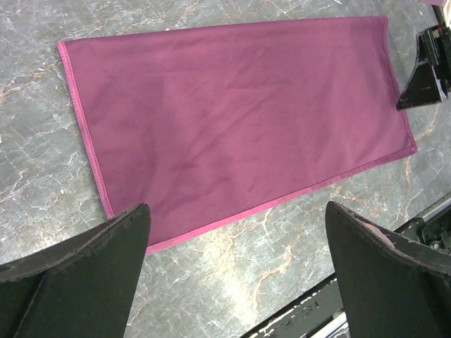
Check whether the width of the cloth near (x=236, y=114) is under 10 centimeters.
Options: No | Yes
No
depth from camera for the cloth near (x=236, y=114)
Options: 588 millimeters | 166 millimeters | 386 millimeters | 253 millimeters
386 millimeters
